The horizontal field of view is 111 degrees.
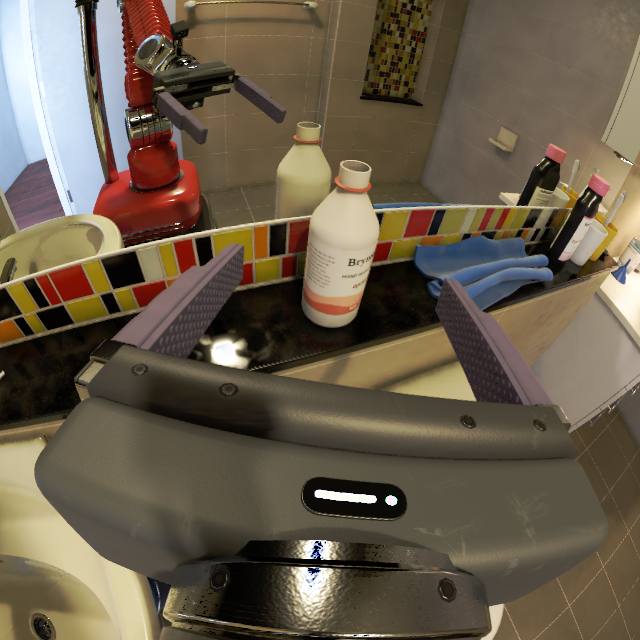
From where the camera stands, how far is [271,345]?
35.5 centimetres

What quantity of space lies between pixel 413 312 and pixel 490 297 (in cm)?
13.9

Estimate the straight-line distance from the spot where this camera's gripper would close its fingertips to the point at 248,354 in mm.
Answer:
177

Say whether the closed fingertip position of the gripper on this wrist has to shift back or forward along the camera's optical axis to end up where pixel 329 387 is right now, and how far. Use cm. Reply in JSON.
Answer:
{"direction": "back", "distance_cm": 12.7}

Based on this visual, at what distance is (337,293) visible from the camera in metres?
0.333

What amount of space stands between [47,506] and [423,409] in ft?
1.621

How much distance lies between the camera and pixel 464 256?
0.499 m

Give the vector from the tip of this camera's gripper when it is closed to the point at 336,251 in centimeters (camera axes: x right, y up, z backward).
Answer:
(0.0, 3.5, -8.7)

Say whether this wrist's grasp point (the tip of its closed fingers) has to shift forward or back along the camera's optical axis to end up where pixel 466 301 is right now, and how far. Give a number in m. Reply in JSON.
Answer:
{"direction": "back", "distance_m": 0.036}

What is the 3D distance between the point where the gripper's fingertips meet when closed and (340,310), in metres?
0.149

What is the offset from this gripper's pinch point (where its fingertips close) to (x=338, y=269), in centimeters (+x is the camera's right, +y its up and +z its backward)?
(0.3, 2.1, -10.2)

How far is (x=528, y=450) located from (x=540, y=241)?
0.714 m

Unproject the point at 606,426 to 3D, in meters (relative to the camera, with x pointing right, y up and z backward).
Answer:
(1.713, -0.637, -1.365)

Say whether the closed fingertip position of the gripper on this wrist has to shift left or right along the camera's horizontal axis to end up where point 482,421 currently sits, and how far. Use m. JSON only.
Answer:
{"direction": "right", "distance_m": 0.026}

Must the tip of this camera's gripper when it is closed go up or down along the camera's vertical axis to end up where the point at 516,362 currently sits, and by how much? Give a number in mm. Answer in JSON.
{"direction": "down", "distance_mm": 45}

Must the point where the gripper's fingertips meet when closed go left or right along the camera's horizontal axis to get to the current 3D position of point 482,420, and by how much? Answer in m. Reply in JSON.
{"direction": "right", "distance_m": 0.027}

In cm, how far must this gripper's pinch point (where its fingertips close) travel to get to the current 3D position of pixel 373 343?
19.1

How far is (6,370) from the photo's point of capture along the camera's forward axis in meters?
0.277

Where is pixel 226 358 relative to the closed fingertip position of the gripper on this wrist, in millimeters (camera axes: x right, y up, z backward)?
(-114, -68, -132)

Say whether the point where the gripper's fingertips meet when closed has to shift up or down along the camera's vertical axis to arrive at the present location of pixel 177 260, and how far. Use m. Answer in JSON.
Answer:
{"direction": "up", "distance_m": 0.039}
